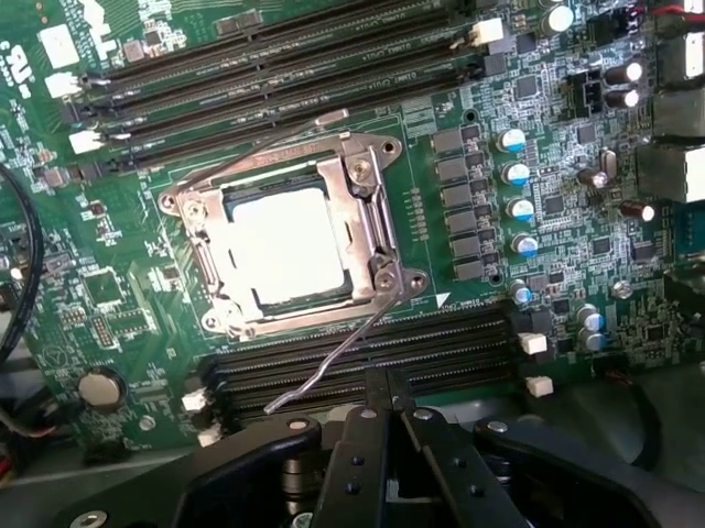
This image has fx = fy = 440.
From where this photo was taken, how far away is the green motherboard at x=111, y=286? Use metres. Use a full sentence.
The estimated depth of the green motherboard at x=111, y=286 from the camera is 0.20 m.
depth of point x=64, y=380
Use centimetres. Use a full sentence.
The z-distance from the camera to point x=64, y=380 is 21 cm.
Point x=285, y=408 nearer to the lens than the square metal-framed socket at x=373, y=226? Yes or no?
No
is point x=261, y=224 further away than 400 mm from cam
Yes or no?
No
